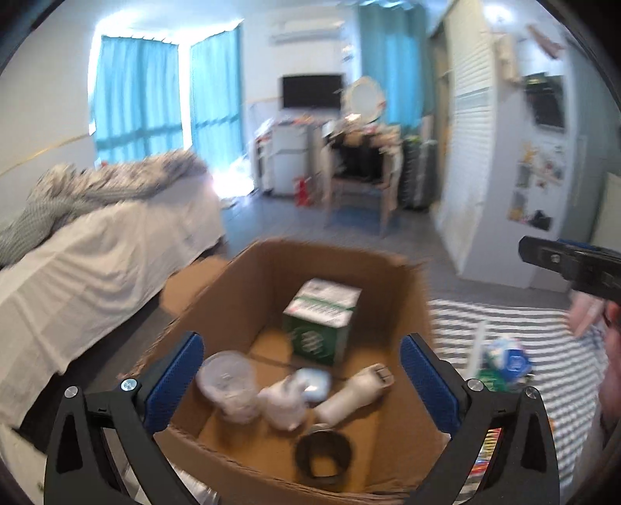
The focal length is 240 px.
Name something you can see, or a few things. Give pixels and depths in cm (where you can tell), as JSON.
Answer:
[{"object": "striped rug", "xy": [505, 330]}, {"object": "bed", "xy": [97, 241], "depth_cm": 69.0}, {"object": "part-filled cardboard box", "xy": [411, 288], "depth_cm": 28.1}]

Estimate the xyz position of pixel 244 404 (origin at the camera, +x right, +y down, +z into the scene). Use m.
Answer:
(-0.061, 0.147, 0.220)

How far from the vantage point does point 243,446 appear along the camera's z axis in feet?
0.72

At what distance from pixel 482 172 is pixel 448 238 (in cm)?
69.4

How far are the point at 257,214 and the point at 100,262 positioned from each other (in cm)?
158.9

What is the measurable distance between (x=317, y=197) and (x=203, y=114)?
2.06 metres

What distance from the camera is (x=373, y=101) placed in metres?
1.96

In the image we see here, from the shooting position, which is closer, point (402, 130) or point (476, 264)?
point (476, 264)

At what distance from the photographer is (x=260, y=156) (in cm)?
237.1

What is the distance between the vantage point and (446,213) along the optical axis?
1624 mm

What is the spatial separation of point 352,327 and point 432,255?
1.41m

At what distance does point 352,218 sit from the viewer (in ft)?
6.54

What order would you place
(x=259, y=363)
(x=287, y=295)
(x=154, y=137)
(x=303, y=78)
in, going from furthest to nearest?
(x=154, y=137)
(x=303, y=78)
(x=287, y=295)
(x=259, y=363)

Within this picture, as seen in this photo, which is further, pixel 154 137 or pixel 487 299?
pixel 154 137

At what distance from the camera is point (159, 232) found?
1028mm

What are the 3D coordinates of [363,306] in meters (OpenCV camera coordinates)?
(0.092, 0.060, 0.348)

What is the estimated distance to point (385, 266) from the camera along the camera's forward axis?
0.31m

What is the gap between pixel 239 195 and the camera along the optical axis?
2682mm
